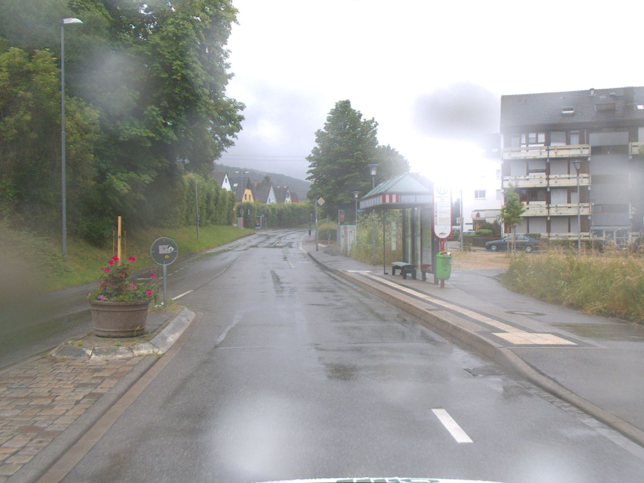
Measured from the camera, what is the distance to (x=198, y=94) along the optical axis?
3202cm

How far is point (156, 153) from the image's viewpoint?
32885 mm

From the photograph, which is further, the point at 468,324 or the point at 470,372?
the point at 468,324

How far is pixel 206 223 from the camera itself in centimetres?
7220

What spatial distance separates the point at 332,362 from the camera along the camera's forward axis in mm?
7833

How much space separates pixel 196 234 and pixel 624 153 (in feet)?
135

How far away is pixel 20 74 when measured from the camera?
74.2ft

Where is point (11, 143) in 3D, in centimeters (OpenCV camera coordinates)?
(-1001, -303, 2146)

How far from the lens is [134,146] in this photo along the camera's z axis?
3209 centimetres

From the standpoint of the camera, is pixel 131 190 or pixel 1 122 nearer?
pixel 1 122

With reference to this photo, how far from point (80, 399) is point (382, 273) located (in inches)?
697

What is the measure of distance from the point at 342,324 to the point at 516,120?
193 ft

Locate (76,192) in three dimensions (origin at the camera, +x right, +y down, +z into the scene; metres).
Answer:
(-11.18, -2.11, 30.25)

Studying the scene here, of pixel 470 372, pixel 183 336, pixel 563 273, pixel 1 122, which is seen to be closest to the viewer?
pixel 470 372

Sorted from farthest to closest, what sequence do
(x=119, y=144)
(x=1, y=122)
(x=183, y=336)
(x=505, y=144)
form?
(x=505, y=144) > (x=119, y=144) > (x=1, y=122) > (x=183, y=336)

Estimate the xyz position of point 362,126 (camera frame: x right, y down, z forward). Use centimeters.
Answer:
(426, -1149, 6830)

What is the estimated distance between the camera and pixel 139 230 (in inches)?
1366

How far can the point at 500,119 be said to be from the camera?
217ft

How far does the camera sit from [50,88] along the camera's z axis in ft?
74.9

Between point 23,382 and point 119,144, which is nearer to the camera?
point 23,382

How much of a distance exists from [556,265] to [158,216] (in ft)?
95.3

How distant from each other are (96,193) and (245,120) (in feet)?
35.9

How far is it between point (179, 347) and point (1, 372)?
2332 millimetres
